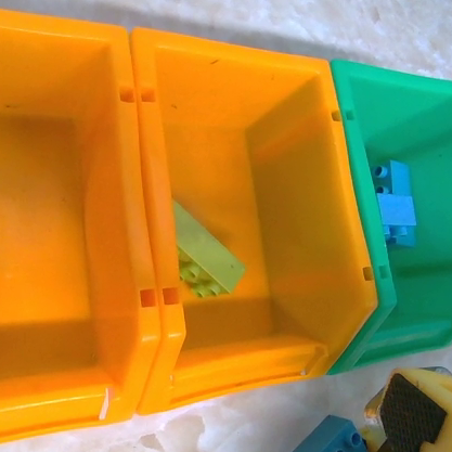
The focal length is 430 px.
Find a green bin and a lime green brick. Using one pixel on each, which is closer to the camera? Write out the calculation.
Green bin: at (447, 130), depth ≈ 29.3 cm
Lime green brick: at (206, 249), depth ≈ 23.7 cm
Depths: 23.7 < 29.3
Closer to the camera: lime green brick
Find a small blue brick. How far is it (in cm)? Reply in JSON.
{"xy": [395, 203], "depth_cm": 25.8}
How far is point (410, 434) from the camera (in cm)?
8.4
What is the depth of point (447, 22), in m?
0.441
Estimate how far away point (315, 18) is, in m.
0.362
